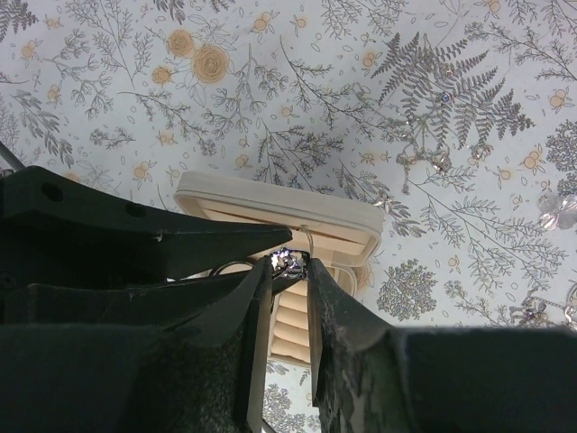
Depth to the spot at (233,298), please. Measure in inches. The camera is 3.9 inches from the spot at (233,298).
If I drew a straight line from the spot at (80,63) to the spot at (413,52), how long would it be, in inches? Around 14.1 inches.
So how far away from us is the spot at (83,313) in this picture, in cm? Approximately 11.3 centimetres.
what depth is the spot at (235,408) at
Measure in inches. About 2.5 inches from the camera.
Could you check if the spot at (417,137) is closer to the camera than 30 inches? yep
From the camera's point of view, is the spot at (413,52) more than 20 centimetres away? yep
